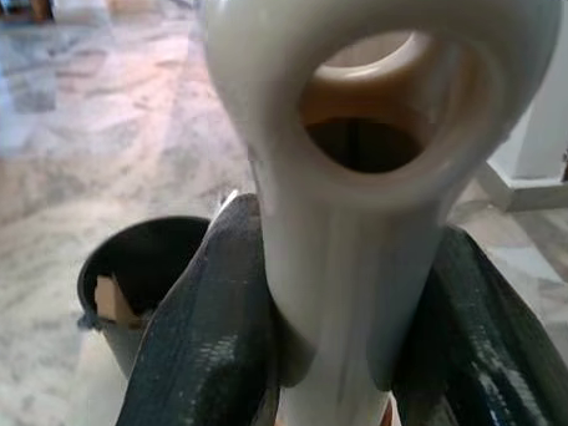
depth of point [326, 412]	8 centimeters
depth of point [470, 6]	5 centimeters
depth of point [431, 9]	5 centimeters
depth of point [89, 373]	101 centimeters
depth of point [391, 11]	5 centimeters
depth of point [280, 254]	6 centimeters
